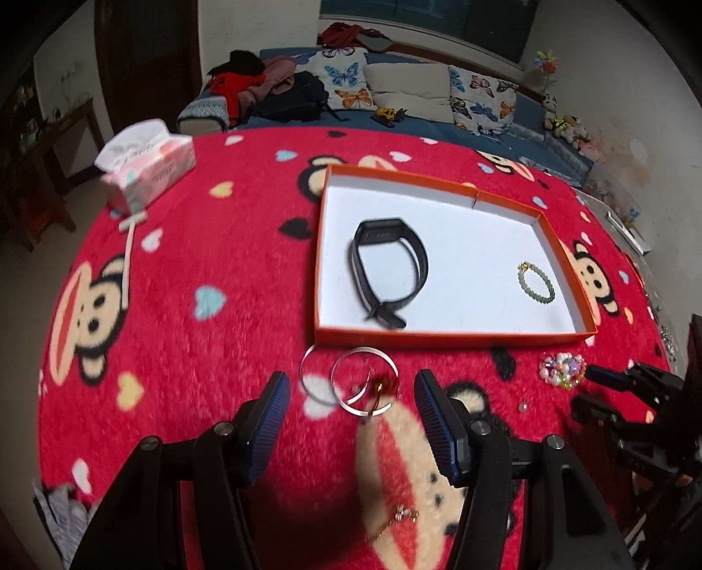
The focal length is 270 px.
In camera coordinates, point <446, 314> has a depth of 221 millimetres.
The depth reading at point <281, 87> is 1017 millimetres.
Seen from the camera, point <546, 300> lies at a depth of 247 millimetres.
